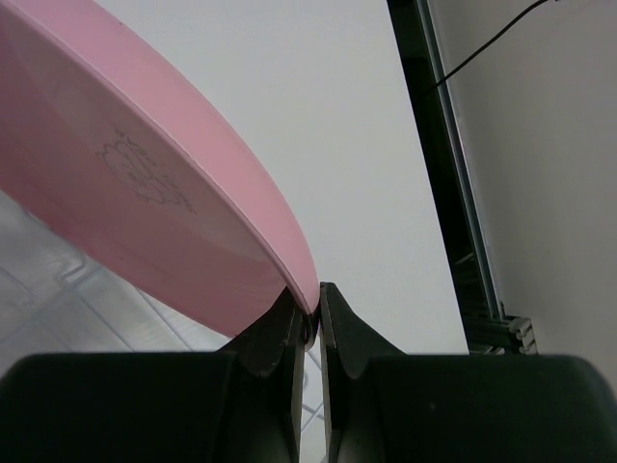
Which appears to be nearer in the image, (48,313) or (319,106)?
(48,313)

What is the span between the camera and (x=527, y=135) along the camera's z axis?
2.056 ft

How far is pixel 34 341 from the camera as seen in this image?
27.7 cm

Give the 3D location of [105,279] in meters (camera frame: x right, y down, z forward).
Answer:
(-0.171, 0.035, 0.307)

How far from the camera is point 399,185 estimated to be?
20.67 inches

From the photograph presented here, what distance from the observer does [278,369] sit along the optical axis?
72mm

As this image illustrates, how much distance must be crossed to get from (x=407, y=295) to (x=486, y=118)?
0.371 metres

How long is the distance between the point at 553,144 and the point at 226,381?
705mm

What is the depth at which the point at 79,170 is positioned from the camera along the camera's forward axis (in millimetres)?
177

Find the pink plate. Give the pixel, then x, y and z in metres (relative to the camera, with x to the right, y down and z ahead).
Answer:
[145,193], at (-0.080, -0.020, 0.178)

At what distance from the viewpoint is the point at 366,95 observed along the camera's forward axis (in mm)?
498

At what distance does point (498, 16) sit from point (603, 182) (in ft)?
1.016

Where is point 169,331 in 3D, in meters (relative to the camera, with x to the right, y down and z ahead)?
(-0.130, 0.084, 0.335)

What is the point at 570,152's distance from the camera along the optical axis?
589mm

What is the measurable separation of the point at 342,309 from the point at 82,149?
0.446ft

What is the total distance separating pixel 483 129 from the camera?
2.225ft

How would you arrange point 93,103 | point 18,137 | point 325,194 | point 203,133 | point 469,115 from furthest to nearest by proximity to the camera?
point 469,115, point 325,194, point 18,137, point 93,103, point 203,133

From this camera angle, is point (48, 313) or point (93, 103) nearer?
point (93, 103)
